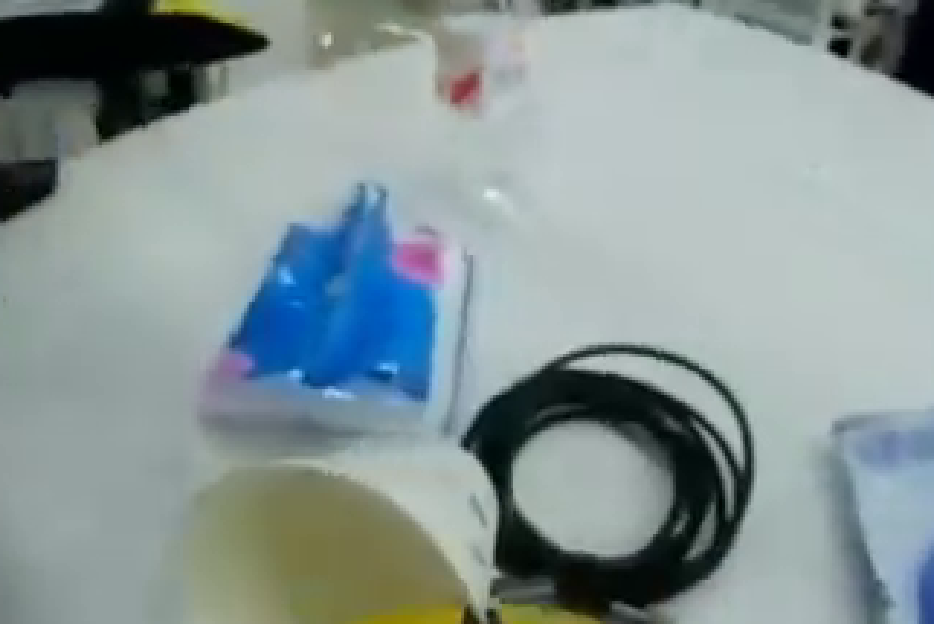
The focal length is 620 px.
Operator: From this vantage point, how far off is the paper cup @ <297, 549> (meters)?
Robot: 0.115
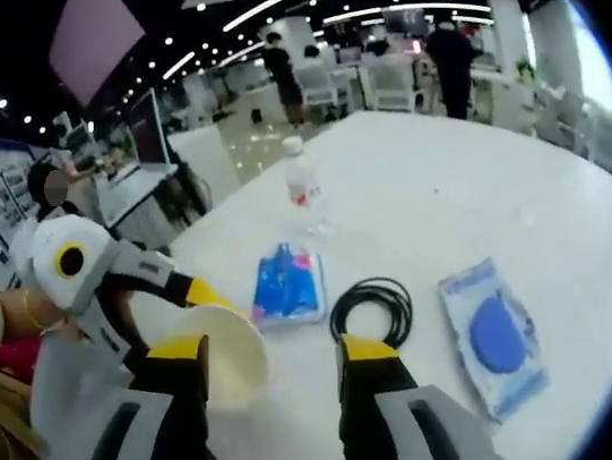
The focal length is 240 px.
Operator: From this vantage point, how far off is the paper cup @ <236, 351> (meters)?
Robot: 0.133
